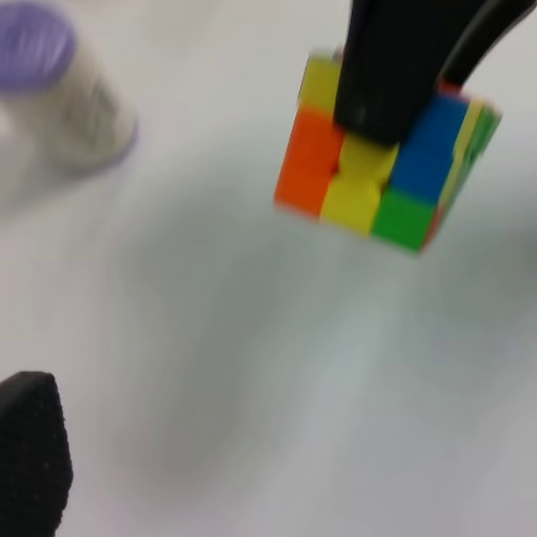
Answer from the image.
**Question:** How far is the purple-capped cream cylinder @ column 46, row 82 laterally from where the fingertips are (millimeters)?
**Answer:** 163 millimeters left, more or less.

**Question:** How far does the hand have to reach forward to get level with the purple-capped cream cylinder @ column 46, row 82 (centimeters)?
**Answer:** Still 31.0 centimeters.

